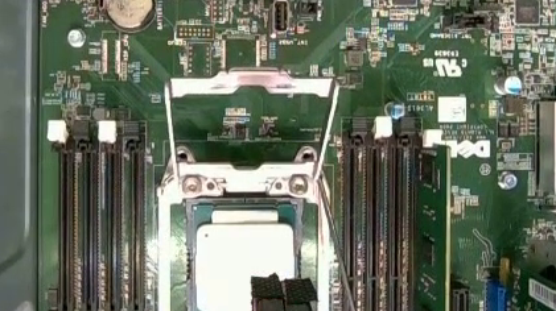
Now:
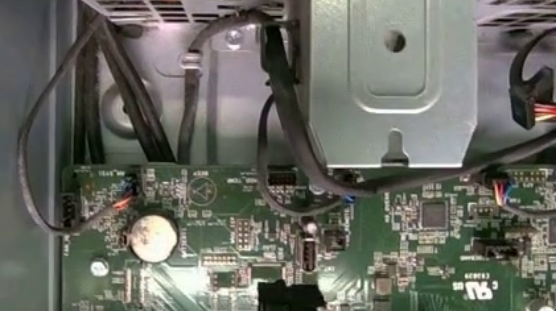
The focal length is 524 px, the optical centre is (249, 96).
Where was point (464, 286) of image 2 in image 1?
[434, 63]
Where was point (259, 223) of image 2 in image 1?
out of view
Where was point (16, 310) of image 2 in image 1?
out of view
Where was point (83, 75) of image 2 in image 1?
out of view
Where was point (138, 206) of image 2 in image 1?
out of view
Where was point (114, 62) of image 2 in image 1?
out of view
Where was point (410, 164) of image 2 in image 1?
out of view
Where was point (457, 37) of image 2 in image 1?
out of view
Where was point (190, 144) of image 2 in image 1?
out of view
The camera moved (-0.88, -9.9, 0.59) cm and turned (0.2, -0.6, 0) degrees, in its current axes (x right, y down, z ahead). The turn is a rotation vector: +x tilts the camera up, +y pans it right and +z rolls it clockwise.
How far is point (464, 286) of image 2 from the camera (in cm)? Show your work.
Match in image 1: (434, 63)
Lens distortion: small
Corrected for the turn = (434, 63) rotated by (-0.2, 0.6, 0) degrees = (440, 65)
Shift in y = 65 − 286 = -221 px
Pixels from centre = 65 − 96 = -31 px
Depth = (focal length × move down − pixels from centre × move ahead) / shift = (524 × (-9.9) − (-31) × 0.59) / (-221) = (-5187.6 − (-18.29)) / (-221) = -5169.31 / (-221) = 23.4 cm
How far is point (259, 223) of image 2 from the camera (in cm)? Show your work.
Match in image 1: out of view, so can't triangulate
Depth by eye ≈ 22.7 cm
